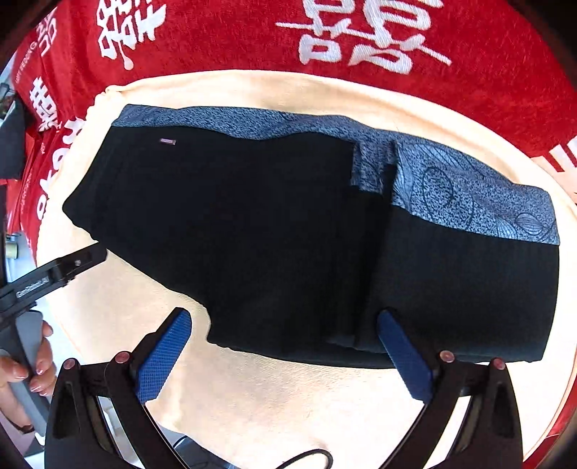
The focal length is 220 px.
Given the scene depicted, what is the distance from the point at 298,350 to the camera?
13.1cm

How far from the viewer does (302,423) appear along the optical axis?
0.146 metres

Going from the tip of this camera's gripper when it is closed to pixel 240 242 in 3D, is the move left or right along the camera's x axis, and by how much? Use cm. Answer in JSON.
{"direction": "left", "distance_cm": 3.1}

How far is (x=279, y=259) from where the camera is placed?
0.482ft

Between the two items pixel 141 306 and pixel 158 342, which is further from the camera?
pixel 141 306

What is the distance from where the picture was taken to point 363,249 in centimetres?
13.0

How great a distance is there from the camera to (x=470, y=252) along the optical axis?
111 millimetres

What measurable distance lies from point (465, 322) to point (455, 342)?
0.014 meters

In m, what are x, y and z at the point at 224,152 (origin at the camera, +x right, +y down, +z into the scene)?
(-0.052, -0.083, 0.180)

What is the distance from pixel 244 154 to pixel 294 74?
0.110m

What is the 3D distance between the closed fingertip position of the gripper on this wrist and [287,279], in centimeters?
2.0

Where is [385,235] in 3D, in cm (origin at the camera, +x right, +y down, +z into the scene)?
(6.2, -0.6, 12.3)

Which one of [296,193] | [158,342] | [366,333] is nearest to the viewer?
[158,342]

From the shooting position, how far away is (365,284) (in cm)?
12.3

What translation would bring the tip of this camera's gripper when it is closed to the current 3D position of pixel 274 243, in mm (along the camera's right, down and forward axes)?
(-7, -38, 22)

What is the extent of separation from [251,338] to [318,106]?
21.1 centimetres

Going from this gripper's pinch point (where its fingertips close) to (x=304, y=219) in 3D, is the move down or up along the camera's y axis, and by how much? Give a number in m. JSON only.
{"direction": "up", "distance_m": 0.054}

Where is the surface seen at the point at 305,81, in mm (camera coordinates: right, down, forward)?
(23, -167, 179)

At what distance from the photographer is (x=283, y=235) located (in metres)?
0.151

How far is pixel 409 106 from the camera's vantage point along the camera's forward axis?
154 millimetres

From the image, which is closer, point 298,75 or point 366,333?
point 366,333

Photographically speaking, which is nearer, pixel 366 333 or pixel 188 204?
pixel 366 333

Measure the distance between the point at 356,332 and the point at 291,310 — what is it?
4.3cm

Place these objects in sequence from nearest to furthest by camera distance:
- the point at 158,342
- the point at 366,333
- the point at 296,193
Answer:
the point at 158,342 → the point at 366,333 → the point at 296,193

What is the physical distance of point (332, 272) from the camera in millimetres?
137

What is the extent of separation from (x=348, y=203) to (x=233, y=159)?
0.103 metres

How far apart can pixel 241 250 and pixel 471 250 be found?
6.54 inches
